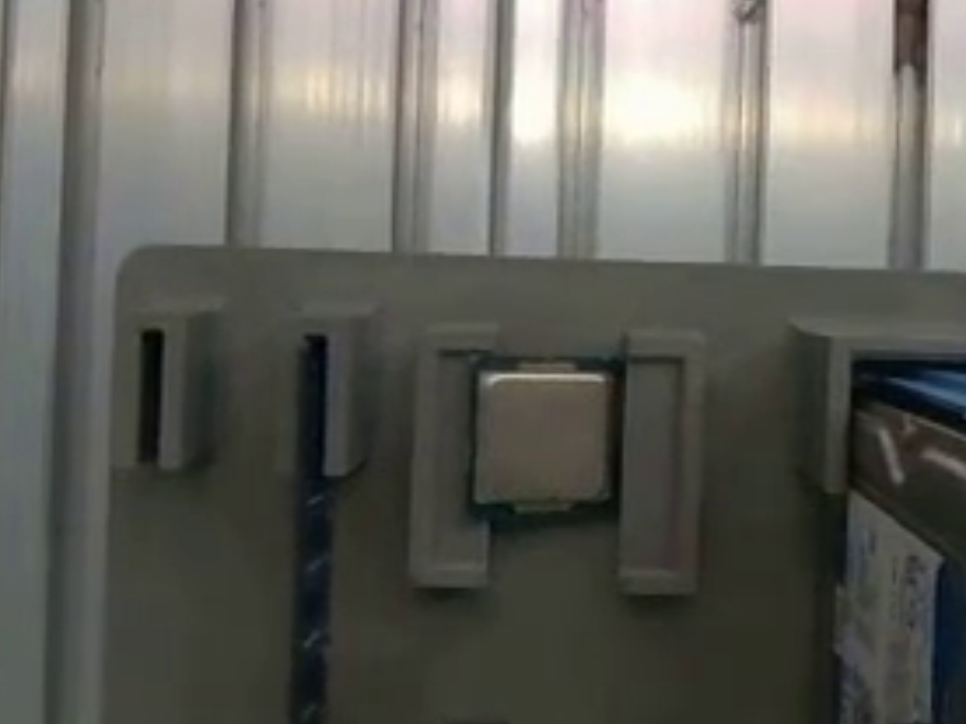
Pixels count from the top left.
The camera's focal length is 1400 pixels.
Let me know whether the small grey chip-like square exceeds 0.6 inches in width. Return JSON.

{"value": true}

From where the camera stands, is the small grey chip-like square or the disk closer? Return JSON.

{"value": "disk"}

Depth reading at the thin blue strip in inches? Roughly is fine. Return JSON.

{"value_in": 12}

